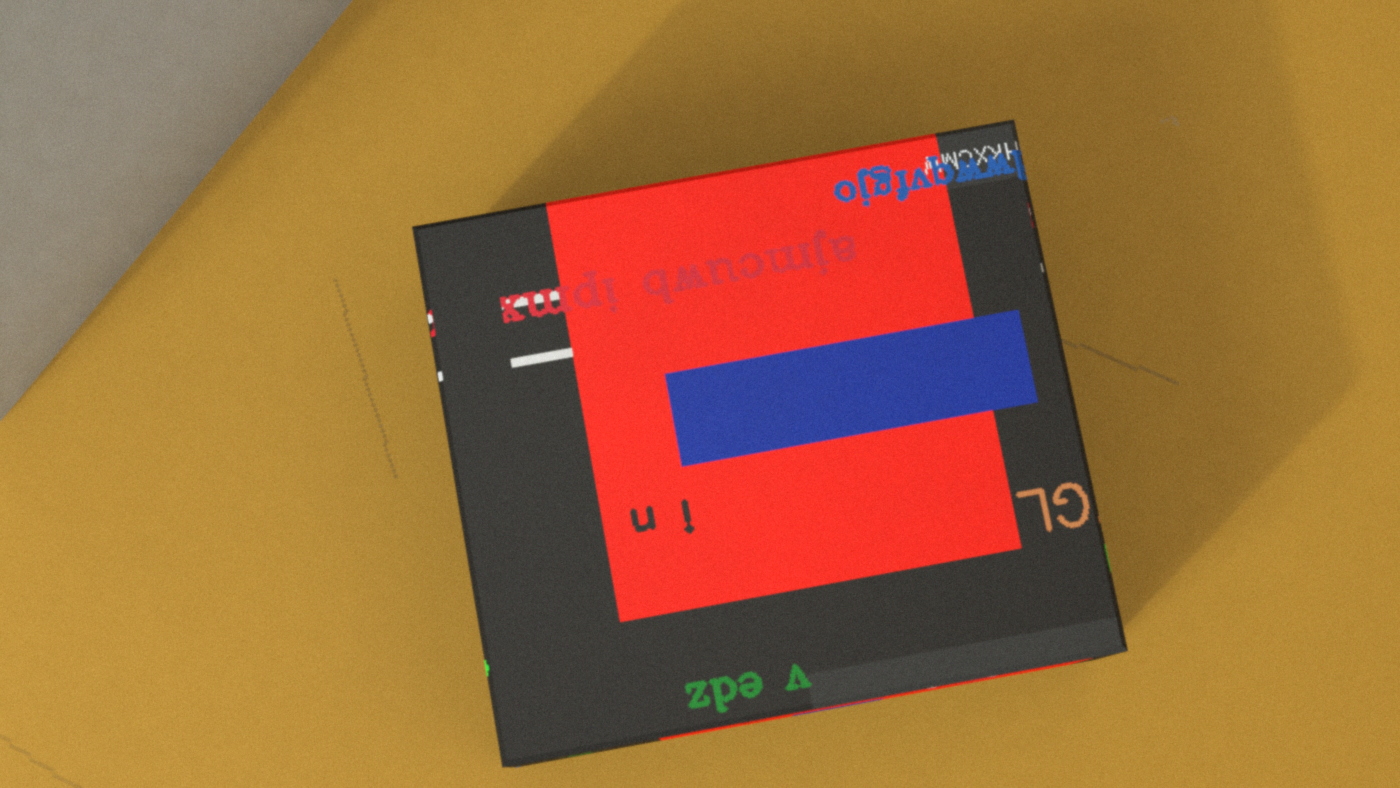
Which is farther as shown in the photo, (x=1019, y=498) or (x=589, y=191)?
(x=589, y=191)

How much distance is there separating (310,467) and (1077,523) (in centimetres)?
11.2

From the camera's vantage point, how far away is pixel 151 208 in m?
0.326

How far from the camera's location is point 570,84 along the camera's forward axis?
339 millimetres

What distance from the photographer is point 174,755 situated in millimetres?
322

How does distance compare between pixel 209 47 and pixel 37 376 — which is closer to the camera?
pixel 209 47

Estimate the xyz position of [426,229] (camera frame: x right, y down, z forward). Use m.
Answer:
(-0.038, -0.023, 0.307)

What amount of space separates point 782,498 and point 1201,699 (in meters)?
0.072

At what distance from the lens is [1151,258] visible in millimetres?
334

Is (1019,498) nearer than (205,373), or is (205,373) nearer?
(1019,498)

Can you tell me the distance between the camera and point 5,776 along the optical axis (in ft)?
1.055

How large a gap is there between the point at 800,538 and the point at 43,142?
0.110m

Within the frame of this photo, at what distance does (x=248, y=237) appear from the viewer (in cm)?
33.5

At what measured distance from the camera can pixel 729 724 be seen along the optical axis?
0.972ft

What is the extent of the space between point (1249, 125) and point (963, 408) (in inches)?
2.86

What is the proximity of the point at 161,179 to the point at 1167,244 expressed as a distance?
5.84 inches

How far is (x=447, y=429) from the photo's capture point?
30.3 cm

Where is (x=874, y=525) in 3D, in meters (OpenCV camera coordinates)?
(0.023, 0.018, 0.300)

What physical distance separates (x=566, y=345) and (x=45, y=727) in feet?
0.314

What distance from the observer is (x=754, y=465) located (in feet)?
0.988

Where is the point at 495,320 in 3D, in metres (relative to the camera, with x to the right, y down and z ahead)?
(-0.028, -0.010, 0.305)
